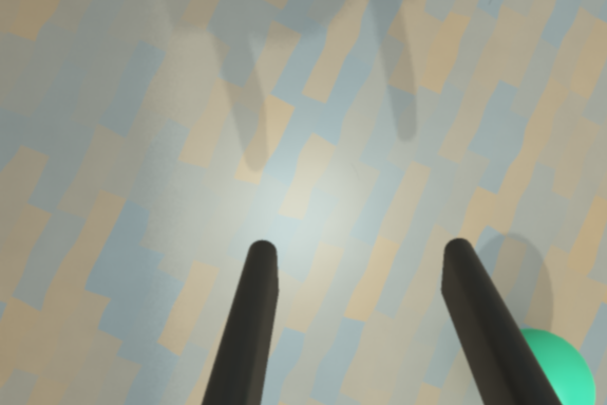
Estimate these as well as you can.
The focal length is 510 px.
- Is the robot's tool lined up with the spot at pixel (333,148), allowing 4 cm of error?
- Yes
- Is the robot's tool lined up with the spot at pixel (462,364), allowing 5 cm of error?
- No
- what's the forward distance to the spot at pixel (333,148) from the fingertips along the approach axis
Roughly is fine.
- About 6 cm along the axis.
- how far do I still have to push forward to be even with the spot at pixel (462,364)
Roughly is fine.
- I'd say 3 cm.
